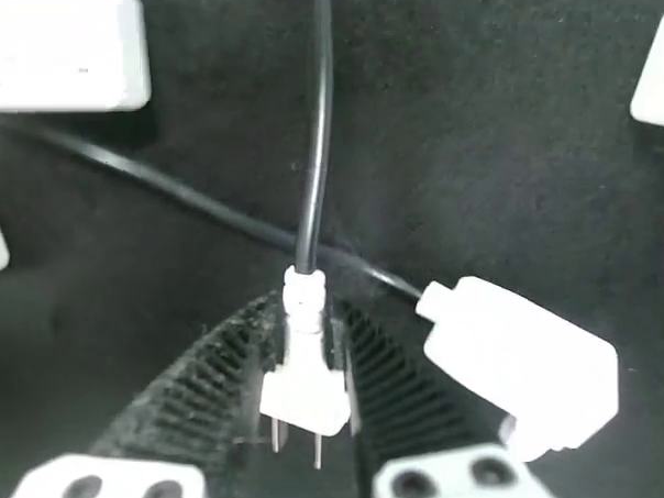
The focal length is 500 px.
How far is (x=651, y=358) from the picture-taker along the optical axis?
165 mm

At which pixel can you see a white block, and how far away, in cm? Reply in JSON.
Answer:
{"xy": [61, 47], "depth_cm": 11.9}

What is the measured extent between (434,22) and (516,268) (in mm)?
77

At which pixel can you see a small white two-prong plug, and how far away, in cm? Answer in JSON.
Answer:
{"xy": [303, 396], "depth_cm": 12.8}

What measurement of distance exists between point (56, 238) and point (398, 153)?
0.361ft

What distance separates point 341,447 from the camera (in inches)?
7.04

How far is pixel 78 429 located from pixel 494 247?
6.20 inches

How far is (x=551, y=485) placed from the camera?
7.14 inches

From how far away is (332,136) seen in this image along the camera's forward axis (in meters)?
0.145

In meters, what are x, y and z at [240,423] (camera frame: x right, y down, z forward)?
(-0.017, 0.032, 0.092)

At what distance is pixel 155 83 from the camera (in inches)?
5.59

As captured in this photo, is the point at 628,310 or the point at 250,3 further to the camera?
the point at 628,310

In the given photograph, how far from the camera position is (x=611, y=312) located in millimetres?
160

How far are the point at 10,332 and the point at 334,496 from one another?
0.127 m

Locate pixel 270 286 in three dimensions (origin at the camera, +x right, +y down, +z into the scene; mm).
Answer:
(-20, 12, 161)

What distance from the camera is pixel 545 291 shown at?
0.520 ft

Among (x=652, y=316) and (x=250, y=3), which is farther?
(x=652, y=316)

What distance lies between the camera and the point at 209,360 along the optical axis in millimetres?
105

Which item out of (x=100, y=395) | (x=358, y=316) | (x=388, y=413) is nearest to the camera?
(x=388, y=413)
